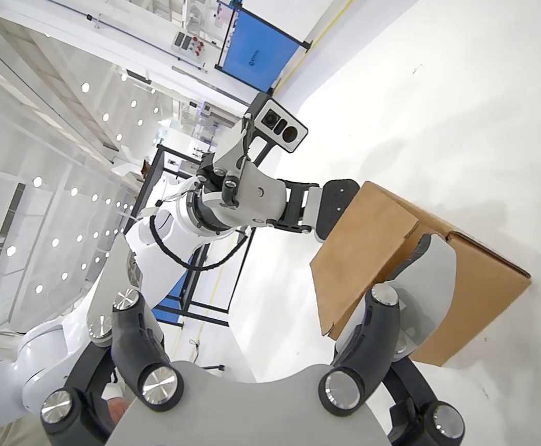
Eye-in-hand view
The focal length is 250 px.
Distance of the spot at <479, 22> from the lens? 8.8 in
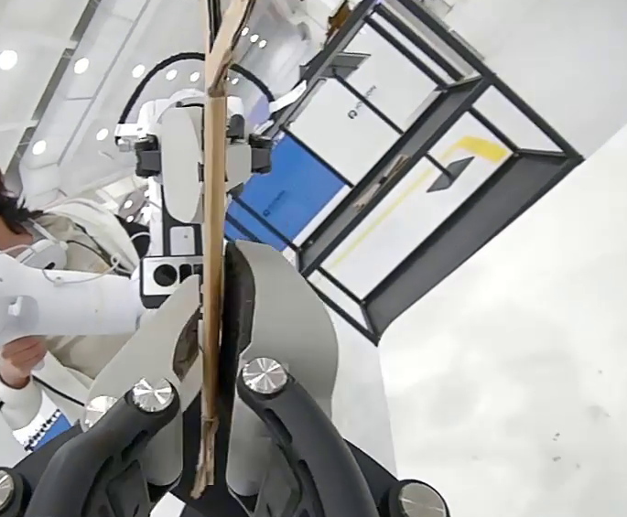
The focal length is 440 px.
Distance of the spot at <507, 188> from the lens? 58.6 in
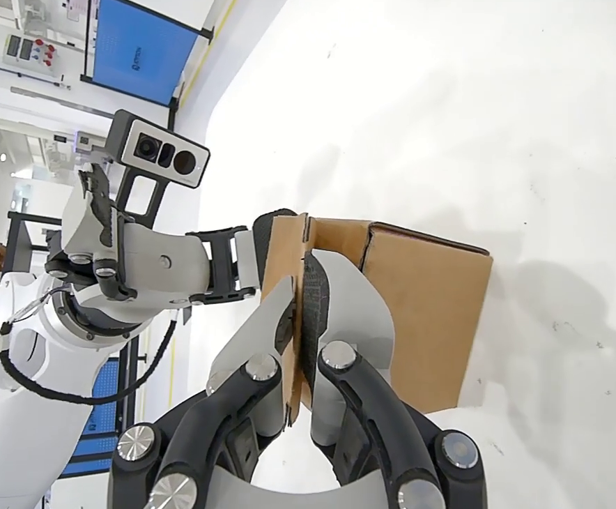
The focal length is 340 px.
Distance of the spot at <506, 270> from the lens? 6.1 in
